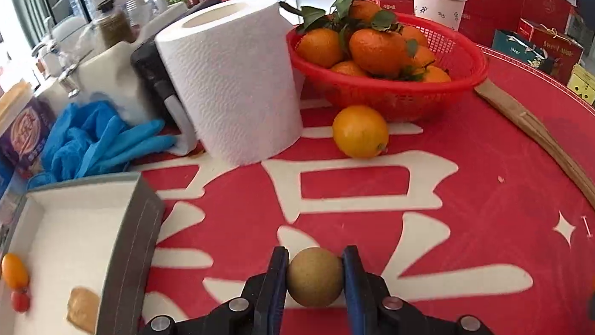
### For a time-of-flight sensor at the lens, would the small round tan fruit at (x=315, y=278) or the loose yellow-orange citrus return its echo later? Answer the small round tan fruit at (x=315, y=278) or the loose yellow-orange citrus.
The loose yellow-orange citrus.

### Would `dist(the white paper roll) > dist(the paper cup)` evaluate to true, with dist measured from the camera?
No.

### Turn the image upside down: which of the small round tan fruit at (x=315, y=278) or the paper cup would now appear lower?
The paper cup.

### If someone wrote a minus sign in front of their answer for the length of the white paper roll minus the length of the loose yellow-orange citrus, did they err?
Yes.

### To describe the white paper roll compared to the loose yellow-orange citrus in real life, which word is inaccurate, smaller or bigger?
Smaller.

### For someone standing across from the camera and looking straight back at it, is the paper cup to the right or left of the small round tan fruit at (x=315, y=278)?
Left.

